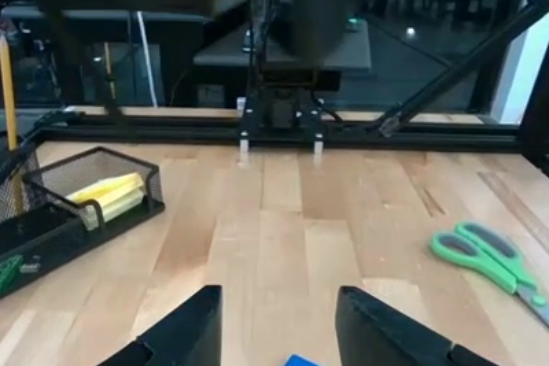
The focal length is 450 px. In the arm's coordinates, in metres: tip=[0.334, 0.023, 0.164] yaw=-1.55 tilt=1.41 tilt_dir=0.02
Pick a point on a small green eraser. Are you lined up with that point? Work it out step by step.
Small green eraser: at (0, 272)
Where the gripper would land if it went straight down: below the image
Error right in the image: about -0.209 m
Error up in the image: about 0.217 m
Image right, in the arm's axes = (cos(yaw), sin(yaw)) = (cos(-1.55), sin(-1.55)) = (0.021, -1.000)
Image up, in the arm's axes = (-sin(yaw), cos(yaw)) = (1.000, 0.021)
Move = error right * image right + error up * image up = -0.209 * (0.021, -1.000) + 0.217 * (1.000, 0.021) = (0.213, 0.214) m
New position = tip + move = (0.334, 0.023) + (0.213, 0.214) = (0.547, 0.237) m
Distance to move = sqrt(0.213^2 + 0.214^2) = 0.302 m
Lined up (within 0.02 m)? 0.302 >= 0.02, so no
